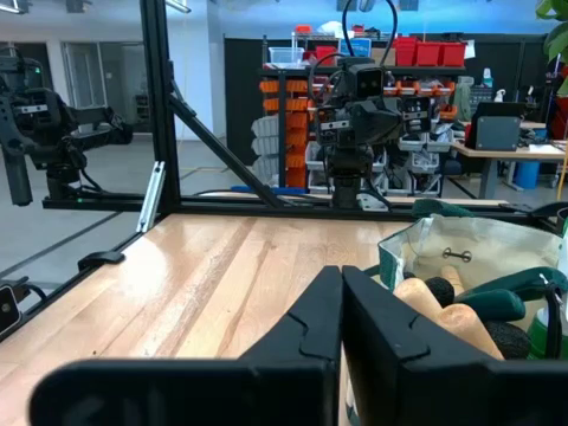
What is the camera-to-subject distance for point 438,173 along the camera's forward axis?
2249 millimetres

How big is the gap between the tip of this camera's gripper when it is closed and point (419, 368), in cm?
5.5

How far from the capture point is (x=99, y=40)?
450.8cm

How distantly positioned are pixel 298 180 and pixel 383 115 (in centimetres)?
222.5

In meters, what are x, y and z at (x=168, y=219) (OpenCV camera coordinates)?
(-0.227, 0.013, 0.767)

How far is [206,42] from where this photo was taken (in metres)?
4.659

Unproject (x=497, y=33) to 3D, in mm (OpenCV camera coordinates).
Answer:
(2027, -1701, 3538)

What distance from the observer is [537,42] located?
3.378 m

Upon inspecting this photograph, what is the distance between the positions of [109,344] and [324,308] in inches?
15.02

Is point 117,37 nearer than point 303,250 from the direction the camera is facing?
No

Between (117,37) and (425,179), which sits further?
(117,37)

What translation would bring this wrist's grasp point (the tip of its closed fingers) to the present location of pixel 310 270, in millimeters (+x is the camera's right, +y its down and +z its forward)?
(23, 63, 442)

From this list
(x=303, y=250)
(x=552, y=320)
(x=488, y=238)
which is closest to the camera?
(x=552, y=320)

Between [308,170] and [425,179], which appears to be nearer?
[425,179]

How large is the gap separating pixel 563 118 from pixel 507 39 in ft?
3.097

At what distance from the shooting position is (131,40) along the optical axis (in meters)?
4.532

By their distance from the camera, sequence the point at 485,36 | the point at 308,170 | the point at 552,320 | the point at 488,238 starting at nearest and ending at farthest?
the point at 552,320 < the point at 488,238 < the point at 308,170 < the point at 485,36

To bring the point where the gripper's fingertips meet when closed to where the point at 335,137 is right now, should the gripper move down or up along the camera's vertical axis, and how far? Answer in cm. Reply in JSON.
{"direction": "up", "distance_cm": 13.3}

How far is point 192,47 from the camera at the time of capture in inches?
184.72

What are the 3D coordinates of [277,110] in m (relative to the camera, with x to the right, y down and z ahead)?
(-0.043, -0.725, 2.733)

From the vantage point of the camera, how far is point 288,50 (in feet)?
9.044

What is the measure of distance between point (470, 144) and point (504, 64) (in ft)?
6.196

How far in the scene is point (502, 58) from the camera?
342.1 centimetres

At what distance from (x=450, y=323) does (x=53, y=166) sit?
0.845m

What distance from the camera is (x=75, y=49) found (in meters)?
4.508

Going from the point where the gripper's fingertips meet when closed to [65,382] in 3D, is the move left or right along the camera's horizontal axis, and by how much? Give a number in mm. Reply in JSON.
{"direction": "left", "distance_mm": 36}

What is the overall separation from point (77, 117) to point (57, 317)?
1.607ft
